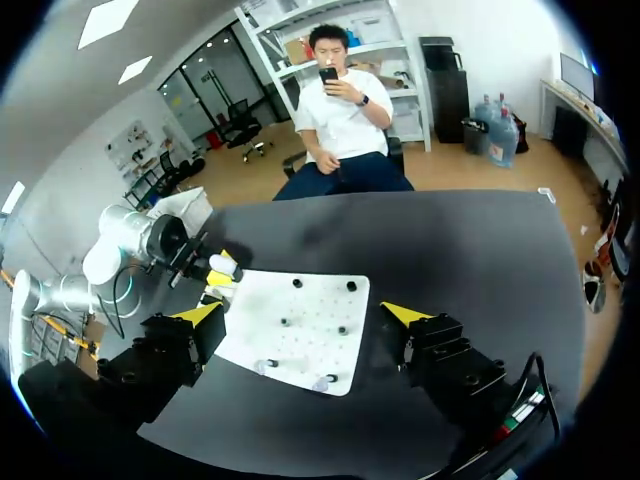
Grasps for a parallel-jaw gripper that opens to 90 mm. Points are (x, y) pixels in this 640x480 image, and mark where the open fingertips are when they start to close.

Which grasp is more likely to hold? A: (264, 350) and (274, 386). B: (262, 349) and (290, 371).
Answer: A

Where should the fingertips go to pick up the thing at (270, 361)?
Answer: [[252, 360], [287, 374]]

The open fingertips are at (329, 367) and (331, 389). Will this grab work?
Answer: Yes

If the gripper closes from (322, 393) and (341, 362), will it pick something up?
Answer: No

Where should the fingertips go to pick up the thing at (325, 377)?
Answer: [[330, 366], [331, 391]]

